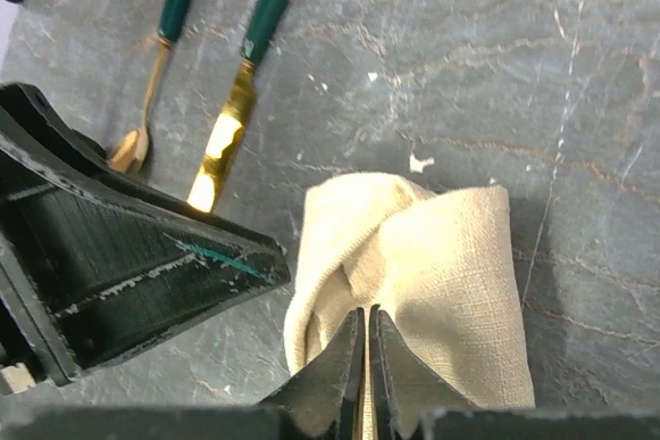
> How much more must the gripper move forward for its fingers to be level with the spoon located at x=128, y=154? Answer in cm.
16.4 centimetres.
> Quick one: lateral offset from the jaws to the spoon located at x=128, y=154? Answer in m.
0.150 metres left.
